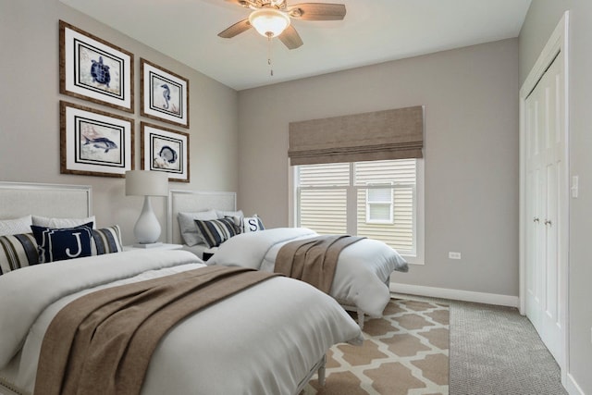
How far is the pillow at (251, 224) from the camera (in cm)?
420.7
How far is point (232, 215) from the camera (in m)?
4.426
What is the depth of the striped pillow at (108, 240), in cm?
255.5
